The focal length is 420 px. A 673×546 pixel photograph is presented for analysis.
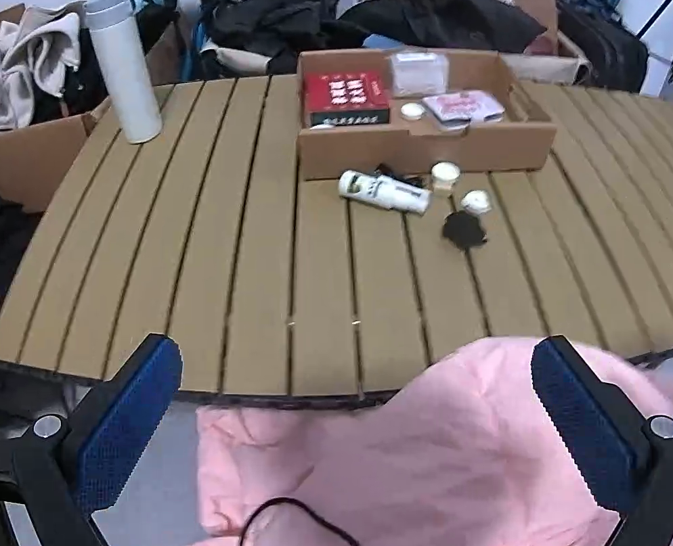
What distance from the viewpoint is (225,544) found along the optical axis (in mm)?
270

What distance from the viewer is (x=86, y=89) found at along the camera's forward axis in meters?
0.586

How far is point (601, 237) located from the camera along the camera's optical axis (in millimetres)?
413

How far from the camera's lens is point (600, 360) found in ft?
0.759

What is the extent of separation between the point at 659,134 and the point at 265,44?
0.745 m

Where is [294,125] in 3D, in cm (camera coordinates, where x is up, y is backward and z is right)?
(19.8, -53.6, -5.8)

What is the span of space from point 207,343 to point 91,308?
138 millimetres

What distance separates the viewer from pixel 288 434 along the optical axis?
1.078ft

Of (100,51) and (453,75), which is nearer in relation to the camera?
(100,51)

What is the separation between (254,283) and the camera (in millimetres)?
389

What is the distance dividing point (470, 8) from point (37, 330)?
2.506ft

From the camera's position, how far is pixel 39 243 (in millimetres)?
421

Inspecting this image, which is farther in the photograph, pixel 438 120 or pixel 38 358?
pixel 438 120

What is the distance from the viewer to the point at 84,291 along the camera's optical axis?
382 mm

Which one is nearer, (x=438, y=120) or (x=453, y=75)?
(x=438, y=120)

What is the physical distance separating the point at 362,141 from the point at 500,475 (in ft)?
1.129

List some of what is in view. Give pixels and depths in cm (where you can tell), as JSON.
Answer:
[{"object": "white bottle", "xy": [382, 191], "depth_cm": 42.0}, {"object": "slatted wooden table", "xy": [196, 260], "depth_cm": 40.6}, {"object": "clear plastic case", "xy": [418, 70]}, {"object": "small round white jar", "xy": [412, 111], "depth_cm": 53.2}, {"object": "pink-printed packet", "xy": [462, 106], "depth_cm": 52.6}, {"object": "tall white flask", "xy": [122, 72], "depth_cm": 43.7}]

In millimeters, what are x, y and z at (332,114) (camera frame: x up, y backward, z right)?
(196, -493, -6)
